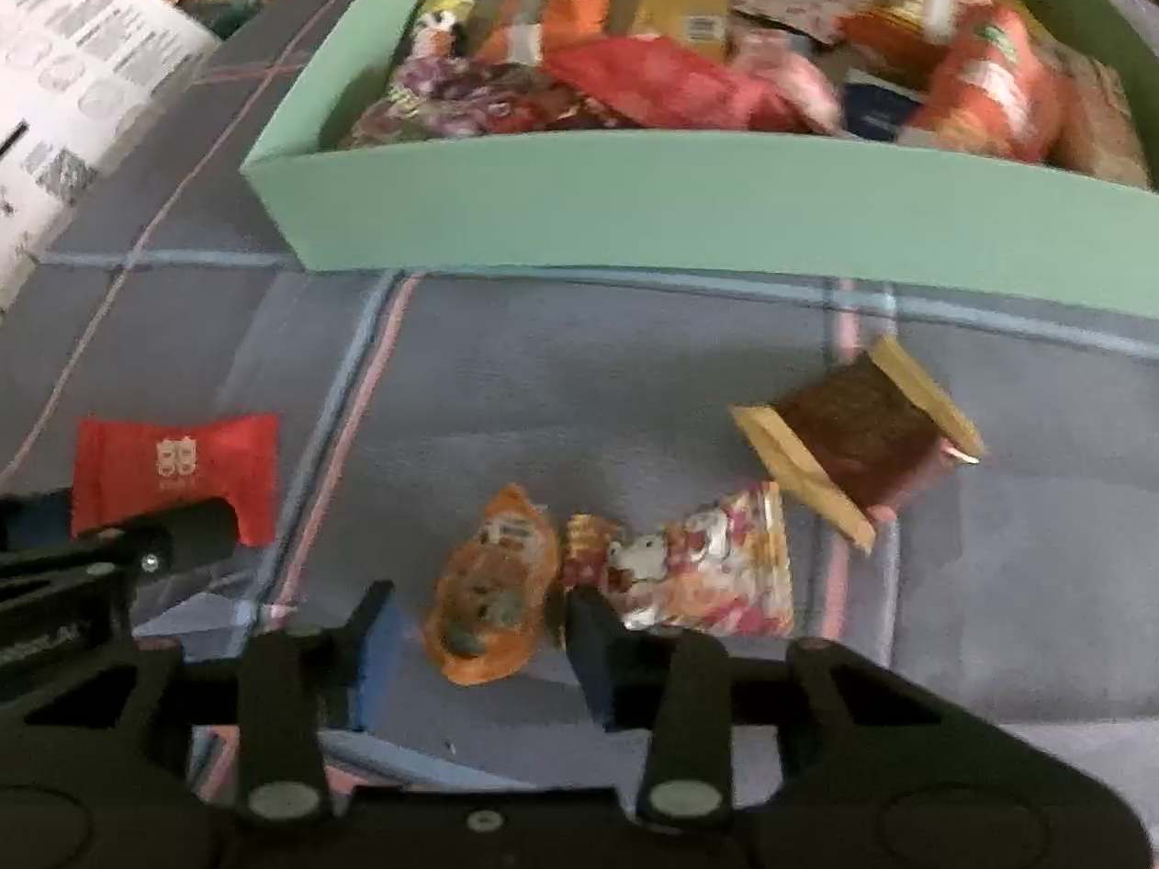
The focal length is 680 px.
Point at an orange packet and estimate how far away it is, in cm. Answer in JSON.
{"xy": [492, 611], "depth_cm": 14.0}
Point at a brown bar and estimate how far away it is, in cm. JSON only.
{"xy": [860, 434], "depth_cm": 17.0}
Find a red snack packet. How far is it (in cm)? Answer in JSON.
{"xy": [175, 471], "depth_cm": 20.5}
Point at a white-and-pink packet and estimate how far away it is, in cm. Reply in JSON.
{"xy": [693, 573], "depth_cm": 15.5}
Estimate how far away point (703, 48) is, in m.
0.251
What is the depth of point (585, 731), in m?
0.159
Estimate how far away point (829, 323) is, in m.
0.196
